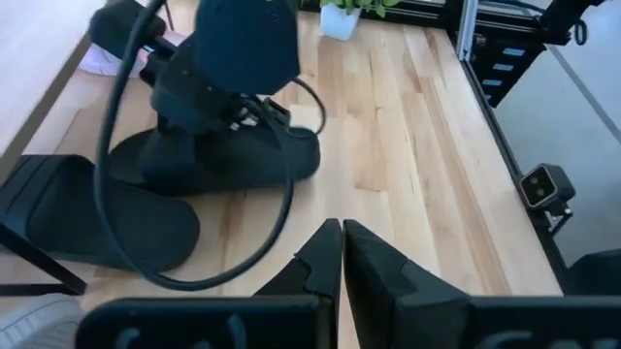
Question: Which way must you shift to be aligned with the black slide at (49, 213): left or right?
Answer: left

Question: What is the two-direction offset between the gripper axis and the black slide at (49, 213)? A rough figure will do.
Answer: left by 265 mm, down by 79 mm

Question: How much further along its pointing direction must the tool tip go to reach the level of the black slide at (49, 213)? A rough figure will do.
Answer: 171 mm

